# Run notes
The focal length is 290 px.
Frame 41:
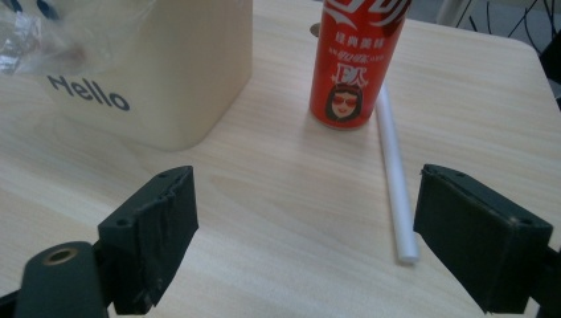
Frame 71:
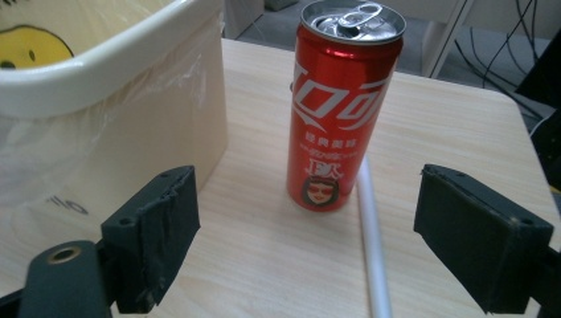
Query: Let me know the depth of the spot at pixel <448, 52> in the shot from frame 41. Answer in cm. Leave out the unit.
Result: 34.6
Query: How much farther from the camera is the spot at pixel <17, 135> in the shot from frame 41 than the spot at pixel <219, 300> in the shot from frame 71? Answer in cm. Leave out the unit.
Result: 4.3
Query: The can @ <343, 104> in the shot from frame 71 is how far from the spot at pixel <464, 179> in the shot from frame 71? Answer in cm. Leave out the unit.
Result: 8.5
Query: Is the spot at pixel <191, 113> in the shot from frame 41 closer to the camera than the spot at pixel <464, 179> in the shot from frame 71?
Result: no
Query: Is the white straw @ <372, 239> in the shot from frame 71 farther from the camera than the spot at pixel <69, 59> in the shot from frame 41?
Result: yes
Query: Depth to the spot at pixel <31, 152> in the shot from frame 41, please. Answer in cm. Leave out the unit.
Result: 22.4
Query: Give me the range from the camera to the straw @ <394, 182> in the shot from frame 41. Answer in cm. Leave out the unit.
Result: 21.0
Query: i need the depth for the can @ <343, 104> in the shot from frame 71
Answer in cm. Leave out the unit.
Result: 15.7
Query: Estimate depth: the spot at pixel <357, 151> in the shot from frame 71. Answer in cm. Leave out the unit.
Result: 18.9
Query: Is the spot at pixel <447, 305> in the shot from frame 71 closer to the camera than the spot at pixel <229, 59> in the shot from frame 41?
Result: yes
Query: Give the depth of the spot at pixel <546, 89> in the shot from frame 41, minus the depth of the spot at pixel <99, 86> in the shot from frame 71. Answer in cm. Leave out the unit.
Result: 18.7
